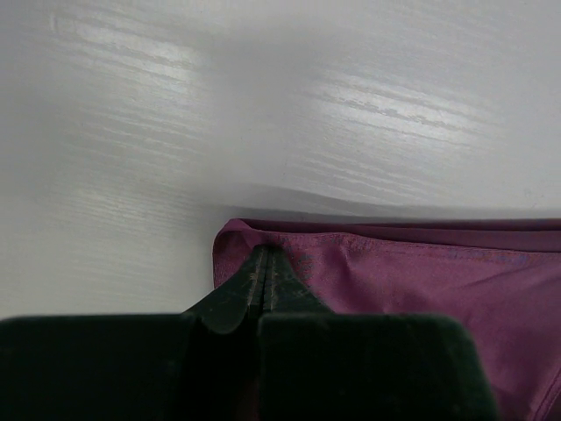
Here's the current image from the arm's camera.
**Question:** Quick sanity check: pixel (59, 54) more than 30 centimetres out from the camera?
**Answer:** No

**Question:** Given pixel (387, 164) and pixel (257, 288), return the one closer to the camera.
**Answer:** Pixel (257, 288)

**Question:** Which one is farther, camera-wise: pixel (471, 156) or pixel (308, 51)?
**Answer:** Pixel (471, 156)

